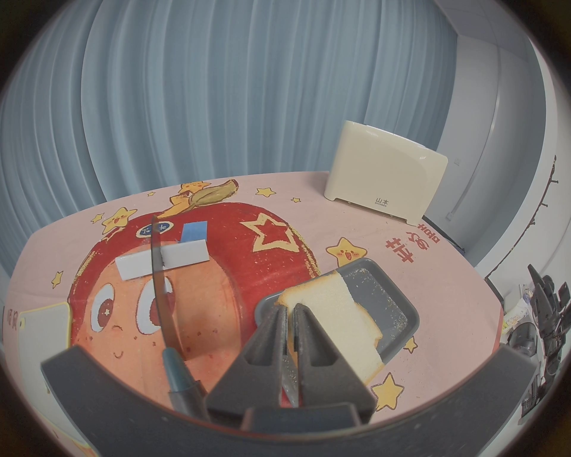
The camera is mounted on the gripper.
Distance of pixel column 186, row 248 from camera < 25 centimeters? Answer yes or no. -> yes
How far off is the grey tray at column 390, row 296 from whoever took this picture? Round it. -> The camera is 16 centimeters from the grey tray at column 390, row 296.
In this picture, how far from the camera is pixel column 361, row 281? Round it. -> The camera is 17 centimeters from pixel column 361, row 281.
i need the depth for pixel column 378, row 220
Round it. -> Roughly 29 centimeters from the viewpoint.
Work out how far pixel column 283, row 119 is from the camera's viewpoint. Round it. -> Approximately 72 centimeters.
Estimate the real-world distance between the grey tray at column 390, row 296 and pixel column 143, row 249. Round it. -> Somewhere around 34 centimeters.
